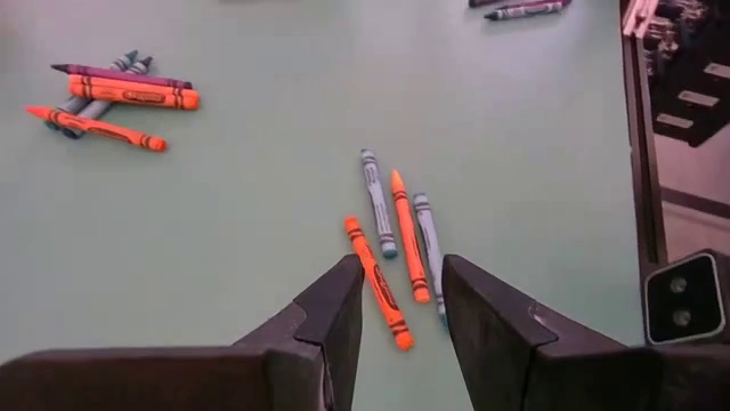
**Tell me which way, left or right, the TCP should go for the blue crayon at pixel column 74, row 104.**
left

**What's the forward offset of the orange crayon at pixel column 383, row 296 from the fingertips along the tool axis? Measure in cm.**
8.2

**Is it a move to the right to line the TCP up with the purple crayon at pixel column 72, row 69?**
No

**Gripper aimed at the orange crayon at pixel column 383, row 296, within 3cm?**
No

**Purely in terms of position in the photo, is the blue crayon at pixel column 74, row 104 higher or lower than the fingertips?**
Higher

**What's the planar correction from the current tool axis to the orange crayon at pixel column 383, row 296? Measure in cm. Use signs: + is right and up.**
(-0.2, -6.2)

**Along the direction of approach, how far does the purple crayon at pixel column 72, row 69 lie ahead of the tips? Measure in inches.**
7.3

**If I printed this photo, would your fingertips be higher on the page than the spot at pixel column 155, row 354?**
Yes

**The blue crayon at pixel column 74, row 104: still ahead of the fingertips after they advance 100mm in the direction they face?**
Yes

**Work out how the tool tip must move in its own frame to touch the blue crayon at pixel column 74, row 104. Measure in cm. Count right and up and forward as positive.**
(-22.0, 3.6, 17.3)

